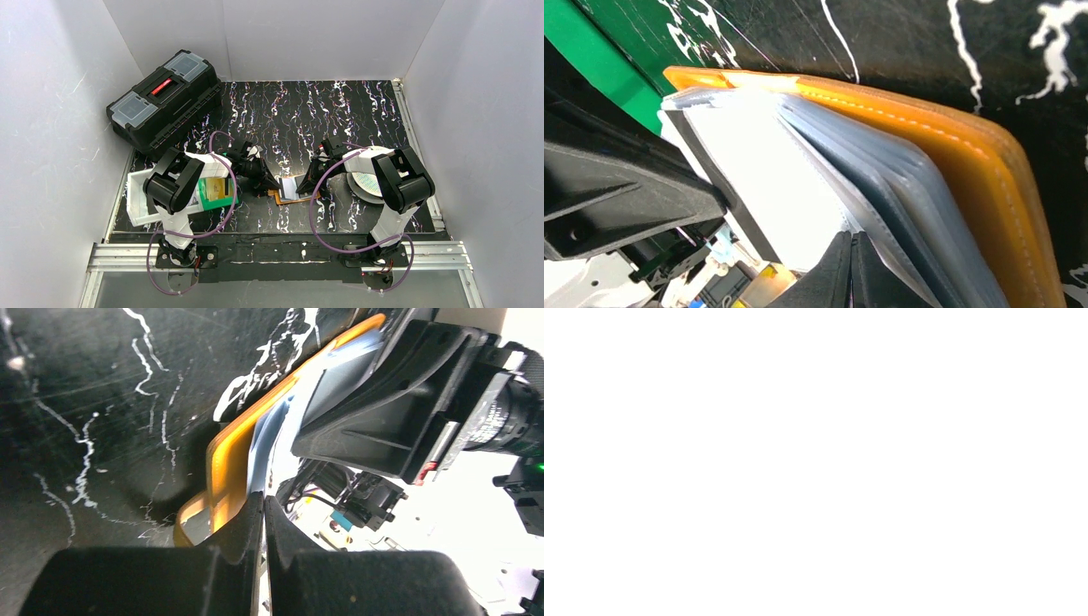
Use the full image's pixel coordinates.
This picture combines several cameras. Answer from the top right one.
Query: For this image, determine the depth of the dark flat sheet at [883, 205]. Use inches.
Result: 3.2 in
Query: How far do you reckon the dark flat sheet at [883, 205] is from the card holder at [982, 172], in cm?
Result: 2.4 cm
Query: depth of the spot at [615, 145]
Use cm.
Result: 17.4 cm
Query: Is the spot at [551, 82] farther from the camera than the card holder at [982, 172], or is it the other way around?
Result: The spot at [551, 82]
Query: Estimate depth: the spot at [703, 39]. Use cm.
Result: 13.6 cm
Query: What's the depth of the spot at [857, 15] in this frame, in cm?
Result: 6.6 cm
